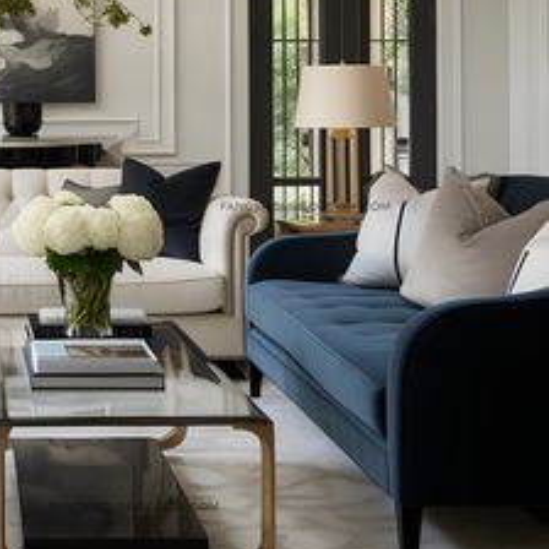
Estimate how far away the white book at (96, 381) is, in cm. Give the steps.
Endpoints: (29, 382), (163, 382)
Physical span ≈ 32.2 cm
Span in pixels = 163 − 29 = 134 px
Focal length ≈ 1680 px
Distance from the camera = focal length × physical span / span in pixels = 1680 × 32.2 / 134 = 403.7 cm
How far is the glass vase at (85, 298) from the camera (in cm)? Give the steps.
Endpoints: (87, 267), (87, 337)
Physical span ≈ 18.8 cm
Span in pixels = 337 − 267 = 70 px
Distance from the camera = focal length × physical span / span in pixels = 1680 × 18.8 / 70 = 451.2 cm
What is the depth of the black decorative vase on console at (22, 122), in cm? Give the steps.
Endpoints: (3, 120), (42, 120)
Physical span ≈ 18.9 cm
Span in pixels = 42 − 3 = 39 px
Distance from the camera = focal length × physical span / span in pixels = 1680 × 18.9 / 39 = 814.2 cm
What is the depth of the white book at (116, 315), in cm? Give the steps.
Endpoints: (37, 315), (146, 314)
Physical span ≈ 31.0 cm
Span in pixels = √((146 − 37)² + (315 − 314)²) = 109 px
Distance from the camera = focal length × physical span / span in pixels = 1680 × 31.0 / 109 = 477.8 cm
